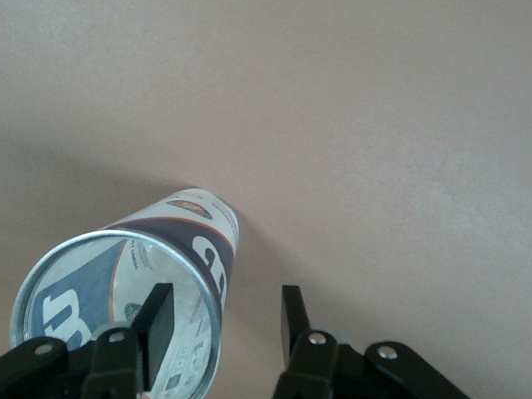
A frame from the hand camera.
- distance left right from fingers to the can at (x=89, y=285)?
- Left 6.7 centimeters.
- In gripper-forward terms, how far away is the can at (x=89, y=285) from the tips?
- 2.0 centimeters.
